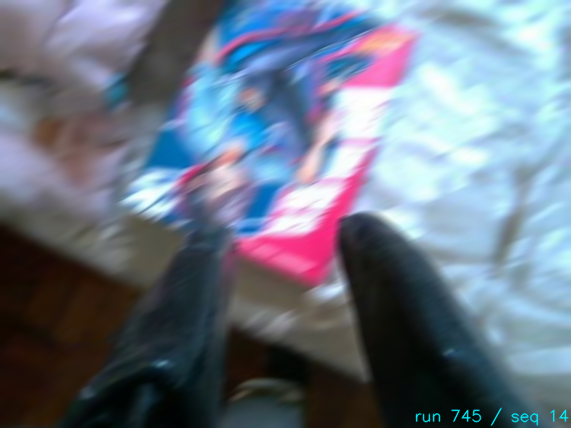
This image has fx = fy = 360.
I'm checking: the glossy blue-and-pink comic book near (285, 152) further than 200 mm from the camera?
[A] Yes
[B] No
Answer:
A
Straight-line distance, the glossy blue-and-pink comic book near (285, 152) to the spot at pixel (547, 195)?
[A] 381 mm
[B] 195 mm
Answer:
B
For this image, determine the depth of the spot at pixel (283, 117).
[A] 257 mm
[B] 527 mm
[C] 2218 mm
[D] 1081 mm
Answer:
A
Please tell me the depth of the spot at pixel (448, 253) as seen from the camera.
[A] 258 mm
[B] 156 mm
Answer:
A
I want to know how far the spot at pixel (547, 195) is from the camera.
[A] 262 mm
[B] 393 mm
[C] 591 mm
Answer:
A
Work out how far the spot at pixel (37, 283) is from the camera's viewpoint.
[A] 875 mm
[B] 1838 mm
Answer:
A
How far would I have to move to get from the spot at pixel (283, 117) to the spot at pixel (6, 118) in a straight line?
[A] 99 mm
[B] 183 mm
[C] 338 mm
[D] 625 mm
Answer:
B
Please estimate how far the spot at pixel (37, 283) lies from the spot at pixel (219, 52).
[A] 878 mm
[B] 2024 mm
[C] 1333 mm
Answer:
A
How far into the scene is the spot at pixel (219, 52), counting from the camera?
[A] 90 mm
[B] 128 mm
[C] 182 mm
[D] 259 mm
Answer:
D
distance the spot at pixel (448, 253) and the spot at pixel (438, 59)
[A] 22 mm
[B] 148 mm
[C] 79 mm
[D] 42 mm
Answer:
B
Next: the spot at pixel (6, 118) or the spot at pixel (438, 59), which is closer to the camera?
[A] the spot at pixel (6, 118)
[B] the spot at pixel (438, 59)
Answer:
A
